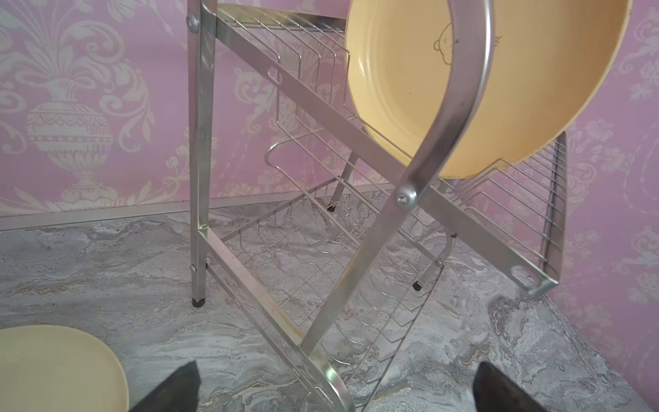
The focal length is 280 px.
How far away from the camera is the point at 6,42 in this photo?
295 mm

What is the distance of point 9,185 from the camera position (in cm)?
38.1

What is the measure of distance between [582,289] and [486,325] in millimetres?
328

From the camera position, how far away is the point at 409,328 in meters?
0.47

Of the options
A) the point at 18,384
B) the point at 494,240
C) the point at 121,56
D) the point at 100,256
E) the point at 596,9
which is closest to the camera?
the point at 494,240

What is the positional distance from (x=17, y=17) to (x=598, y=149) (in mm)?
958

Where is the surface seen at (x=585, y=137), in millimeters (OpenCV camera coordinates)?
(581, -143, 632)

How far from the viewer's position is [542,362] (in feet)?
1.69

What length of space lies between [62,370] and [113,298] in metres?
0.08

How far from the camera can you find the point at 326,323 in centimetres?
20.6

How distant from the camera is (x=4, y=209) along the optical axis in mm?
397

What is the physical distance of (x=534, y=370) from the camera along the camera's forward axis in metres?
0.50

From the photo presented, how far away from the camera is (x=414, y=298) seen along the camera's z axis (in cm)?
52.2

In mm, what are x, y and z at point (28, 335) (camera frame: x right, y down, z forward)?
(-305, 123, 290)

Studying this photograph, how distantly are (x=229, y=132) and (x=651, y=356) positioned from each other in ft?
3.08

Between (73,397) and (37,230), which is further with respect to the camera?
(37,230)

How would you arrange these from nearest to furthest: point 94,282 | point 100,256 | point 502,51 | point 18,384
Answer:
1. point 502,51
2. point 18,384
3. point 94,282
4. point 100,256

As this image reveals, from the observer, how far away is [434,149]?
0.11m

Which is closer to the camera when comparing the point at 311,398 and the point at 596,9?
the point at 596,9

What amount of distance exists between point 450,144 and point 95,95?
42.6 centimetres

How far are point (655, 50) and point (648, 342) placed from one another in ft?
1.80

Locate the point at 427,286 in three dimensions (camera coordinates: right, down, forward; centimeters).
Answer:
(19.6, 15.1, 55.4)

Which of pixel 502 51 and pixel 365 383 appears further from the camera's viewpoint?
pixel 365 383
